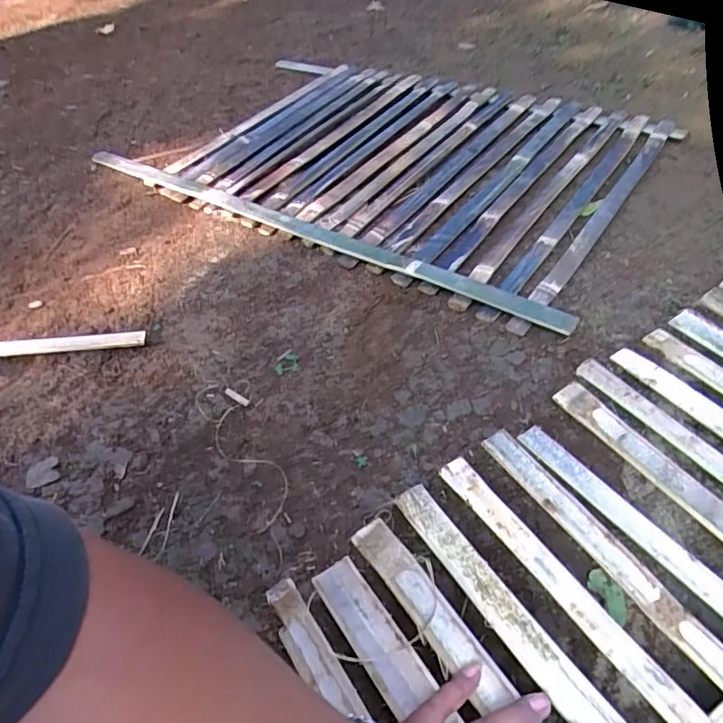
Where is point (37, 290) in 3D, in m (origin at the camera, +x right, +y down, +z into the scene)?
(-0.522, -0.114, 0.856)

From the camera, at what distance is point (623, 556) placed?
0.422m

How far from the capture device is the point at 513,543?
0.437 metres

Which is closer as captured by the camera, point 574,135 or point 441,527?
point 441,527

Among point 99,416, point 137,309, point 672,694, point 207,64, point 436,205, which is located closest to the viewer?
point 672,694

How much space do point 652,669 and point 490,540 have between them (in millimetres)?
159

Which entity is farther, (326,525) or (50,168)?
(50,168)

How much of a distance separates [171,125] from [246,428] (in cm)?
93.4

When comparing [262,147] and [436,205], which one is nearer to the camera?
[436,205]

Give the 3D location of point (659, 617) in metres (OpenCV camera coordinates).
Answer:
(0.221, 0.189, 0.393)

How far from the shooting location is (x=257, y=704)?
0.680ft

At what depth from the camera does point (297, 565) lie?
0.508 metres

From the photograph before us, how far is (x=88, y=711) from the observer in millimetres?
153

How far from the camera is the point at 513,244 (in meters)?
0.811

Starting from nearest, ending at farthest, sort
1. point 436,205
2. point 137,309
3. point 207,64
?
1. point 137,309
2. point 436,205
3. point 207,64

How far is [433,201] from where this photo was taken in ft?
2.943

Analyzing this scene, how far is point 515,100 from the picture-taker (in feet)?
3.678

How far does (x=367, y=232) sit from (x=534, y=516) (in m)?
0.515

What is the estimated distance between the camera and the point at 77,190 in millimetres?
1084

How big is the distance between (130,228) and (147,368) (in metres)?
0.379

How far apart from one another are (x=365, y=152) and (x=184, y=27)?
1.282m

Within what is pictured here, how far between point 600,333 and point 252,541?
0.494 m

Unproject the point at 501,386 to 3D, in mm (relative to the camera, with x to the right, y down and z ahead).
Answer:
(166, 29, 629)
